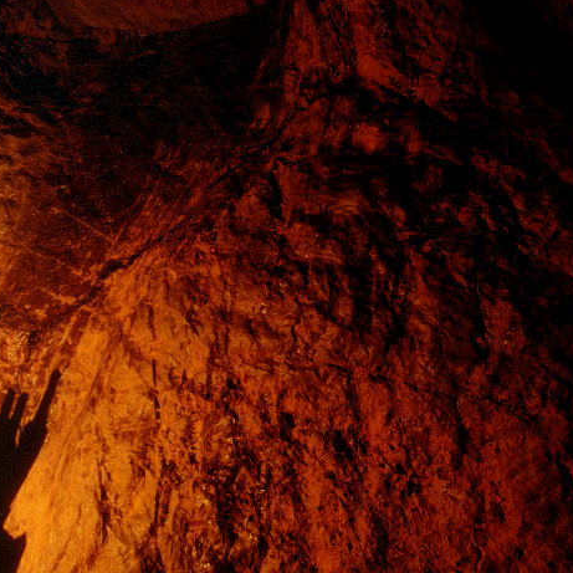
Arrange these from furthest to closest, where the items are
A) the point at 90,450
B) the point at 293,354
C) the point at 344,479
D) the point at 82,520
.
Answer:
1. the point at 90,450
2. the point at 82,520
3. the point at 293,354
4. the point at 344,479

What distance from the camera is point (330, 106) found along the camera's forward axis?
178 cm

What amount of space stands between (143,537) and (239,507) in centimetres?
40

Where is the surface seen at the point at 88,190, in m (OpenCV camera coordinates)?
(-1.41, -0.70, 3.07)

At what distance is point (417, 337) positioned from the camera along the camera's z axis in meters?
1.37

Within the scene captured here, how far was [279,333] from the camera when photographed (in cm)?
160

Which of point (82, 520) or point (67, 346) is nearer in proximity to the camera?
point (82, 520)

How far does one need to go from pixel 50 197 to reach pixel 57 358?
123cm

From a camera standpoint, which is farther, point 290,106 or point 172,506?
point 290,106

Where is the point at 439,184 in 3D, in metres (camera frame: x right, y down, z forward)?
(0.55, -0.36, 1.37)

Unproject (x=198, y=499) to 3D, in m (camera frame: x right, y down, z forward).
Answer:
(-0.32, 0.81, 1.56)

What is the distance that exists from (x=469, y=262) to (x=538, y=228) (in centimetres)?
24

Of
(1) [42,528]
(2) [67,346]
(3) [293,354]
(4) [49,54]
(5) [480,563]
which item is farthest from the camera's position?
(4) [49,54]

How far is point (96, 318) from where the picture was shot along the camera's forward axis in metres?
2.55

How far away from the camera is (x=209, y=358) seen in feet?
5.66

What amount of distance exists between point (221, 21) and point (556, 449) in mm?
3106

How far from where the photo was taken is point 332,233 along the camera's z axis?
1538mm

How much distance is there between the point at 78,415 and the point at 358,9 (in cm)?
223

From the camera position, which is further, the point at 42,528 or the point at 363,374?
the point at 42,528

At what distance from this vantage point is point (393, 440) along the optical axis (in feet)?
4.38

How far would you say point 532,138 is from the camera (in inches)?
50.9

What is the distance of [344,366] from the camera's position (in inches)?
57.9

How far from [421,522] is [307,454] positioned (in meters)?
0.44
